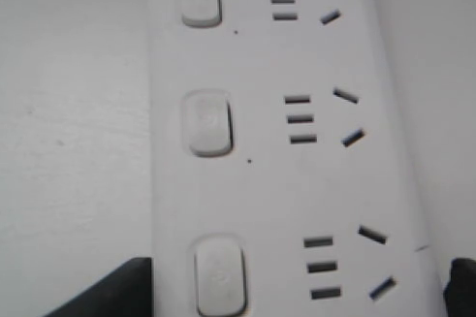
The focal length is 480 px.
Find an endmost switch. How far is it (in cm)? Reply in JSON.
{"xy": [218, 255], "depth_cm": 11.5}
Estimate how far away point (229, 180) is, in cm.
12.2
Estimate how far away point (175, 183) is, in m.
0.12
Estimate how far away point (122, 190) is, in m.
0.15
